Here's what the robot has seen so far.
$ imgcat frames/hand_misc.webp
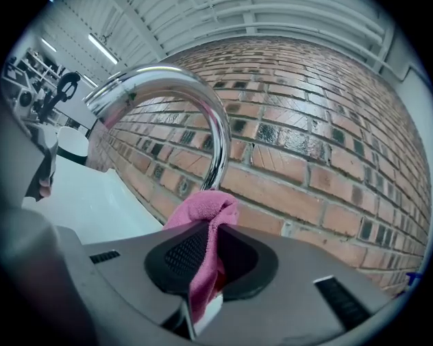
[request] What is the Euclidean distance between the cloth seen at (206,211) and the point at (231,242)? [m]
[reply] about 0.042 m
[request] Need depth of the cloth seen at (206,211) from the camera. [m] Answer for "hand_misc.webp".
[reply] about 0.110 m
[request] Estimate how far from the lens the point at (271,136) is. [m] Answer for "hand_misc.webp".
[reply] about 0.206 m
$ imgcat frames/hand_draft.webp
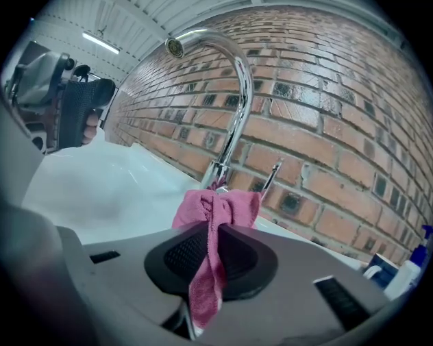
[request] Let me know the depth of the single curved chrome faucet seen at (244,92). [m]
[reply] about 0.130 m
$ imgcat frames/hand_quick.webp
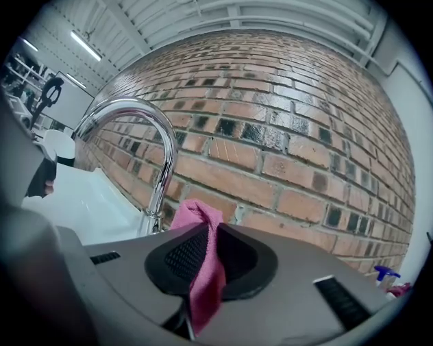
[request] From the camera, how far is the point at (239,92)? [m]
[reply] about 0.257 m
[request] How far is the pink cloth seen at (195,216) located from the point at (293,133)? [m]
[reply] about 0.265 m
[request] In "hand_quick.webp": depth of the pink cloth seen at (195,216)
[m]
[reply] about 0.109 m
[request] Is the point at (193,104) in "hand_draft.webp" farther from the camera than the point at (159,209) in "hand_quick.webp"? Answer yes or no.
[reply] yes
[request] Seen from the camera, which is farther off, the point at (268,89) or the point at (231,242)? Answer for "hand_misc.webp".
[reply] the point at (268,89)
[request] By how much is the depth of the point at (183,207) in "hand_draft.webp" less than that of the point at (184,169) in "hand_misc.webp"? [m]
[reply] 0.132 m
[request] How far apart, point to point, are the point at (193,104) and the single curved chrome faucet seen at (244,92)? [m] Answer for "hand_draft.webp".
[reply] about 0.234 m
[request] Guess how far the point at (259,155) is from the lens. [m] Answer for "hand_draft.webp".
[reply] about 0.207 m
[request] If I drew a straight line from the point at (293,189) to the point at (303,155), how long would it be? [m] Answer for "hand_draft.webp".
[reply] about 0.071 m
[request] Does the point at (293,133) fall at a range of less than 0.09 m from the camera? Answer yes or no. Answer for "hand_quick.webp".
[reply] no
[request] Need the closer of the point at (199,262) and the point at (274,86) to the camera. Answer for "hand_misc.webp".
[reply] the point at (199,262)
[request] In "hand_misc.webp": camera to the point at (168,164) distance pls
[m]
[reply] about 0.266 m
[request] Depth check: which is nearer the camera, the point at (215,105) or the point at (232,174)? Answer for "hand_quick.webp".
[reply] the point at (232,174)
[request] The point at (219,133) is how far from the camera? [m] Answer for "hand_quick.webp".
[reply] about 0.241 m
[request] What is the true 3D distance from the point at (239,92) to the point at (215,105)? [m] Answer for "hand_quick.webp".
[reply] about 0.085 m
